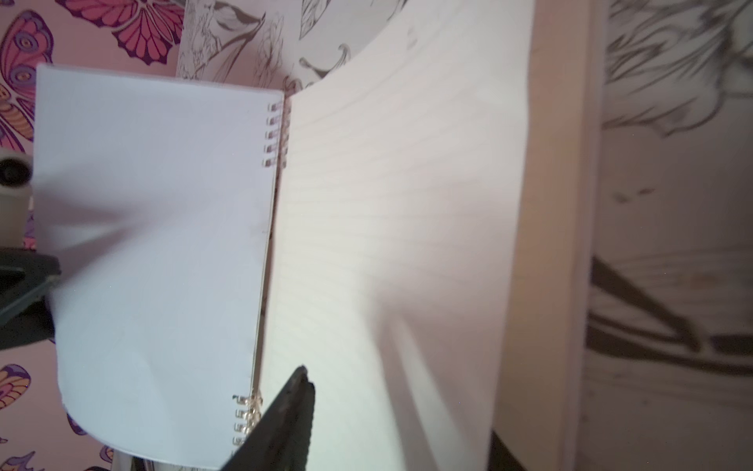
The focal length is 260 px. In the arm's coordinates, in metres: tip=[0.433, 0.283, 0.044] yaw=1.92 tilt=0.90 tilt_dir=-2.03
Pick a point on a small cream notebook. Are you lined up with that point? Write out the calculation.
Small cream notebook: pixel (351, 246)
Going straight down, the gripper lands at: (408, 365)
Gap right in the image ≈ -0.023 m
Gap up in the image ≈ 0.048 m
Image right, in the arm's axes = (cos(yaw), sin(yaw)) = (cos(1.92), sin(1.92)) = (-0.342, 0.940)
Image up, in the arm's axes = (-sin(yaw), cos(yaw)) = (-0.940, -0.342)
Move = gap right × image right + gap up × image up = -0.023 × (-0.342, 0.940) + 0.048 × (-0.940, -0.342) = (-0.037, -0.038) m
Goal = tip + move = (0.433, 0.283) + (-0.037, -0.038) = (0.396, 0.245) m
Distance to move = √((-0.037)² + (-0.038)²) = 0.053 m
Lined up (within 0.02 m)? 0.053 ≥ 0.02, so no
